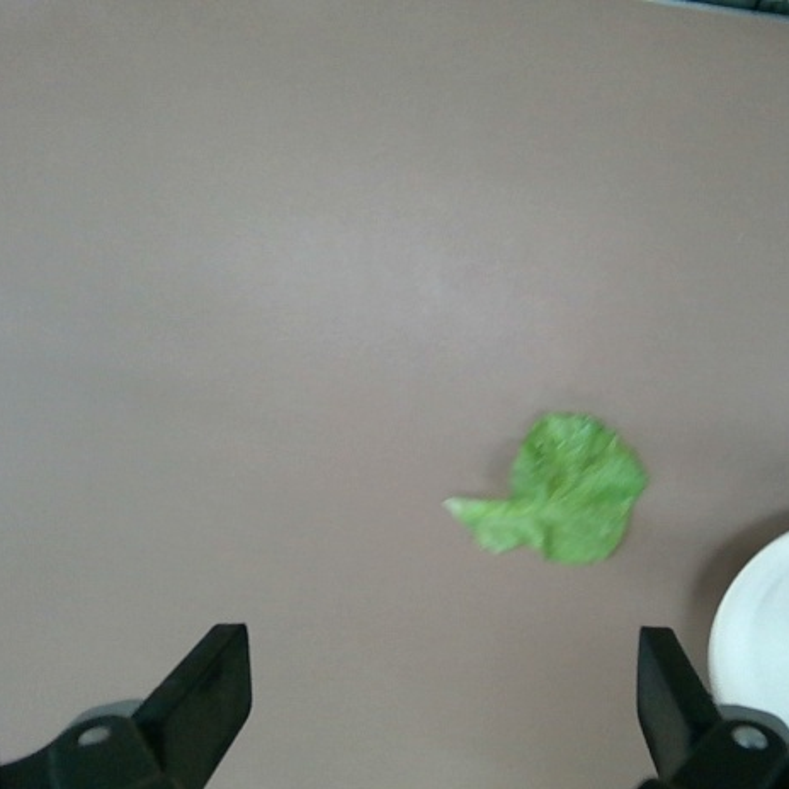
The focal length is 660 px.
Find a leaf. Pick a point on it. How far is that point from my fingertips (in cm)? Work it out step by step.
Where the fingertips would meet: pixel (443, 664), depth ~ 16.4 cm
Leaf: pixel (575, 476), depth ~ 56.3 cm
Forward = object depth - fingertip depth = 56.3 - 16.4 = 39.9 cm
Right of the fingertips ~ 8.8 cm
Down from the fingertips ~ -1.0 cm
Straight-line distance = sqrt(forward**2 + right**2 + down**2) = sqrt(39.9**2 + 8.8**2 + (-1.0)**2) = 40.9 cm
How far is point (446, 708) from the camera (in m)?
0.604
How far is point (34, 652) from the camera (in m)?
0.672
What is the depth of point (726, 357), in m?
0.544
